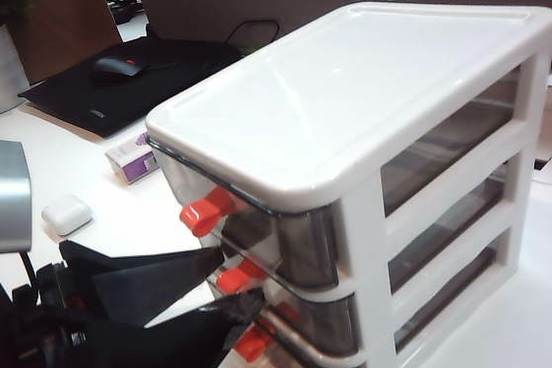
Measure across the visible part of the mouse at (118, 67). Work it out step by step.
Physical size ≈ 8.9 cm
Edges: (92, 69), (143, 66)
Apparent size = √((143 - 92)² + (69 - 66)²) = 51 px
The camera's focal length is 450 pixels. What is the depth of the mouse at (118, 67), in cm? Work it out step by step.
Distance from the camera = focal length · physical size / apparent size = 450 · 8.9 / 51 = 78.5 cm
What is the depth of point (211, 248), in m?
0.254
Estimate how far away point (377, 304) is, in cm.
20.3
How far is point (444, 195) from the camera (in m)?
0.205
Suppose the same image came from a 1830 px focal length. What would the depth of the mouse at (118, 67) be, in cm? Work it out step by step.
Distance from the camera = focal length · physical size / apparent size = 1830 · 8.9 / 51 = 319.4 cm
